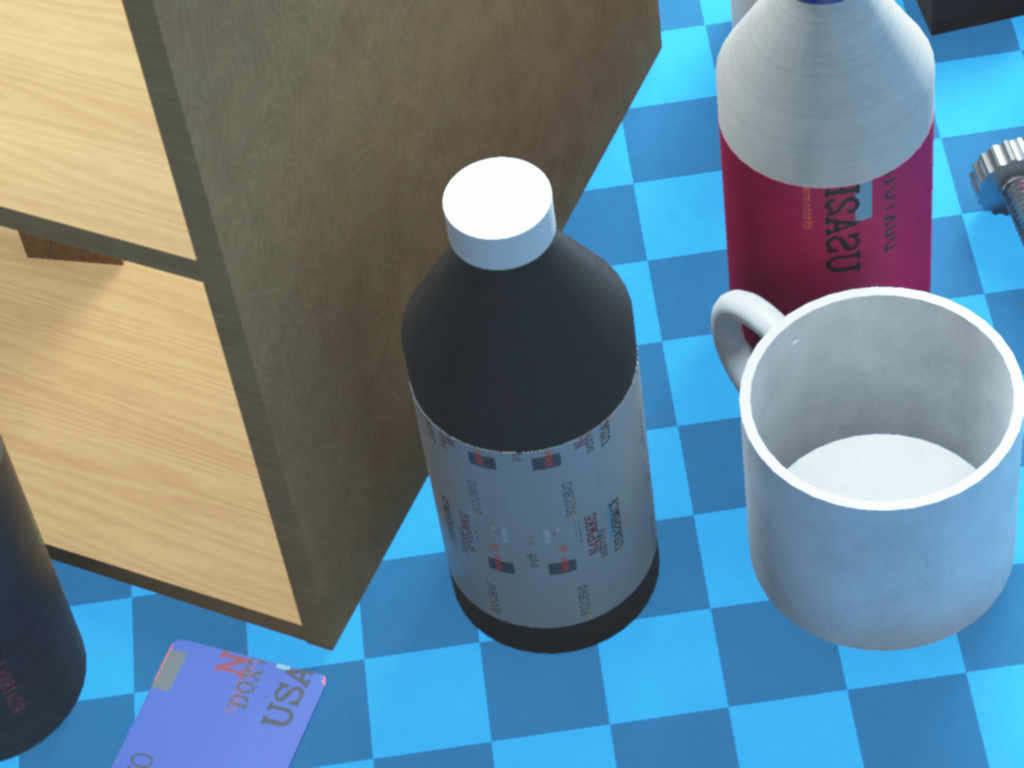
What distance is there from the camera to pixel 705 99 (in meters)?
1.039

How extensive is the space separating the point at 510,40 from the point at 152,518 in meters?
0.196

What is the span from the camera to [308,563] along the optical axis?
0.867 m

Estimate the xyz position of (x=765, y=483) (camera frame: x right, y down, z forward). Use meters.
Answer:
(0.076, 0.030, 0.850)

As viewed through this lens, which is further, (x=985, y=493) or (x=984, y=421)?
(x=984, y=421)

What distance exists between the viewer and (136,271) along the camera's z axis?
1002mm

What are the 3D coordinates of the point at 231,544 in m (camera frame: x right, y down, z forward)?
(-0.091, 0.052, 0.924)

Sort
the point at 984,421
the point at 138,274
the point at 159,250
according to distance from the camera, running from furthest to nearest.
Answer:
the point at 138,274 > the point at 984,421 > the point at 159,250

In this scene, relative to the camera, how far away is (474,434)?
81.1cm

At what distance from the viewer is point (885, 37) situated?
0.844 m

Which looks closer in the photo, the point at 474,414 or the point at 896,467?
the point at 474,414

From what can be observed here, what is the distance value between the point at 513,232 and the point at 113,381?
0.248 meters

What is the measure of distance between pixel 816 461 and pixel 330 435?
170mm

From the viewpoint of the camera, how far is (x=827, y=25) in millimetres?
835

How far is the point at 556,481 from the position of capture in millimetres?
826

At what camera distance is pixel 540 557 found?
0.854 m

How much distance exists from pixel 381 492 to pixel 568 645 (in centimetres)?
7.8
